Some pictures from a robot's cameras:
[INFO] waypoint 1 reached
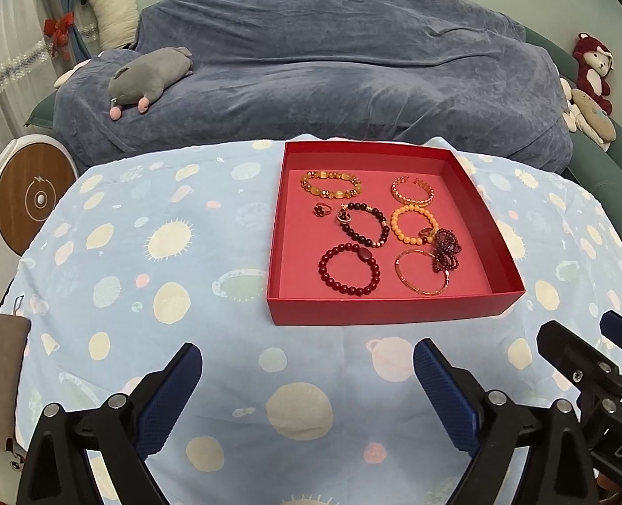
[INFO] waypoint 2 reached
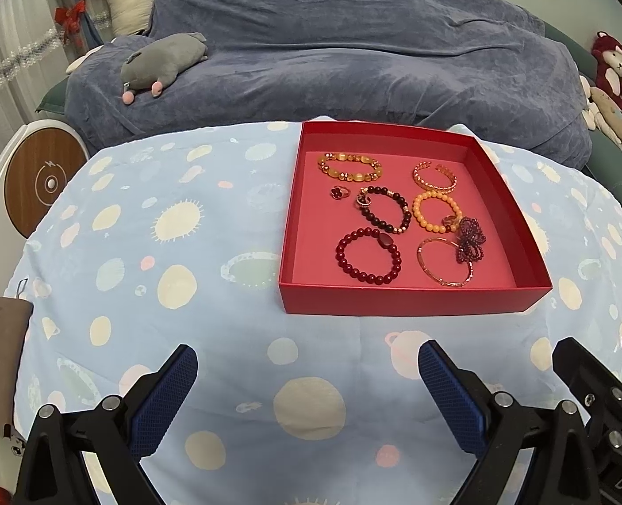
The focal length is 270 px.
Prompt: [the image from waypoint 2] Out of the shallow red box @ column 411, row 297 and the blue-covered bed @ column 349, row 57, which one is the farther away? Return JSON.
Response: {"answer": "blue-covered bed"}

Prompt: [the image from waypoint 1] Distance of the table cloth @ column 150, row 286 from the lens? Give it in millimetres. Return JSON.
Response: {"answer_mm": 264}

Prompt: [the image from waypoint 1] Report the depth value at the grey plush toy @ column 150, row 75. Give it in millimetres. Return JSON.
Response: {"answer_mm": 719}

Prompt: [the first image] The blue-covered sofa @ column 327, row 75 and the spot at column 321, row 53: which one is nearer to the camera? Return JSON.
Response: {"answer": "blue-covered sofa @ column 327, row 75"}

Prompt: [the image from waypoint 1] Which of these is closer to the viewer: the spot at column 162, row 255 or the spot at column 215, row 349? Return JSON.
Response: {"answer": "spot at column 215, row 349"}

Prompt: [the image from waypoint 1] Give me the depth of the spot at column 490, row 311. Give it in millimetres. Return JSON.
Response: {"answer_mm": 227}

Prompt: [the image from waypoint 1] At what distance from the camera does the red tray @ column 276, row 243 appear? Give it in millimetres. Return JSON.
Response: {"answer_mm": 257}

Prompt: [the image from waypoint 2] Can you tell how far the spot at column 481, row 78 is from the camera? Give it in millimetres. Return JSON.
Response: {"answer_mm": 752}

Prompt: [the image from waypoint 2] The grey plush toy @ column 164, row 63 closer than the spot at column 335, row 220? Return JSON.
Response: {"answer": false}

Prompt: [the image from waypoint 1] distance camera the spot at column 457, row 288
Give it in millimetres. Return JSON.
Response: {"answer_mm": 260}

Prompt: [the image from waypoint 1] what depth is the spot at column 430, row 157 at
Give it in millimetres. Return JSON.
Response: {"answer_mm": 356}

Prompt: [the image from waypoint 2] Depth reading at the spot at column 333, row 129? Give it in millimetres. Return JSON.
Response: {"answer_mm": 329}

